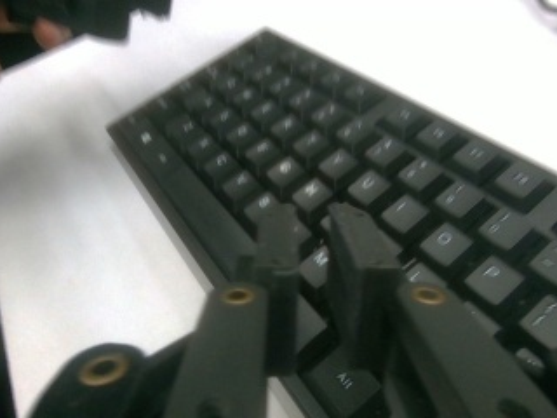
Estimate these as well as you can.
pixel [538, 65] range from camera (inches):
8.3
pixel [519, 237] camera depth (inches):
5.0
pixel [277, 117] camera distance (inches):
7.7
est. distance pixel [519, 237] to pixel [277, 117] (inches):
4.7
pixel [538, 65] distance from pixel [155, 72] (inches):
10.0
